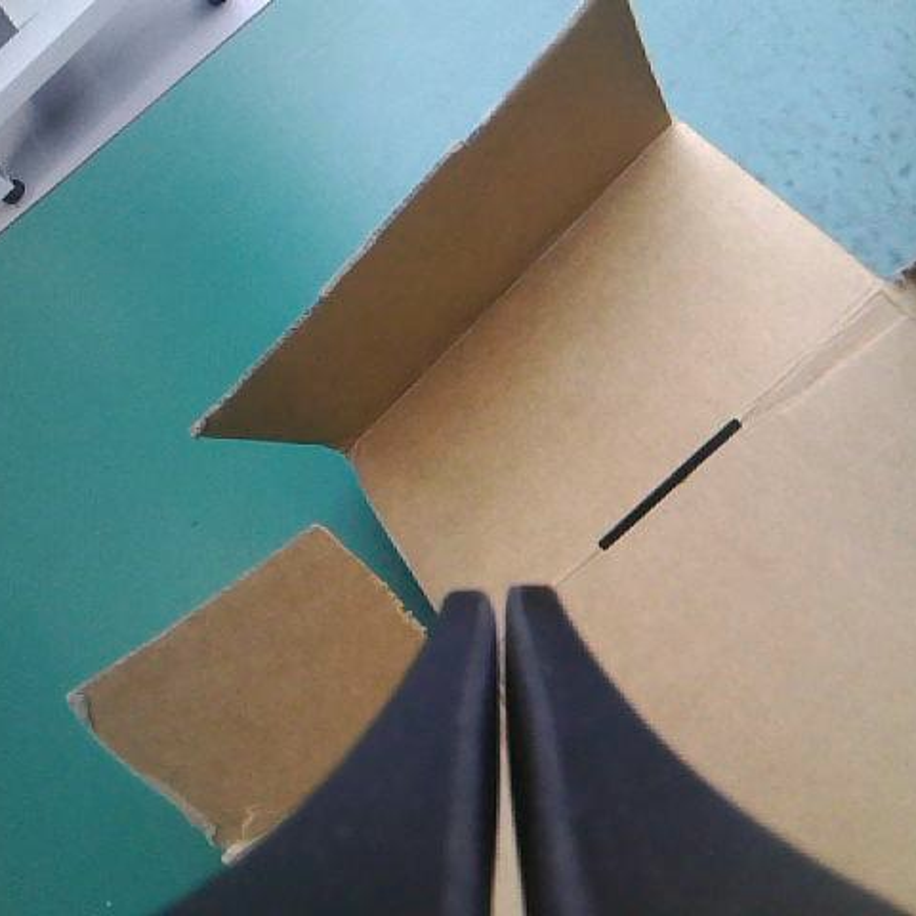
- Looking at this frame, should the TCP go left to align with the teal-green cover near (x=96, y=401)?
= yes
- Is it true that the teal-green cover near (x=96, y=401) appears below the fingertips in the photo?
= no
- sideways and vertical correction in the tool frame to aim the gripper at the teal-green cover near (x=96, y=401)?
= left 18.6 cm, down 8.4 cm
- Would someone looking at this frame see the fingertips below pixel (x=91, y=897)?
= no
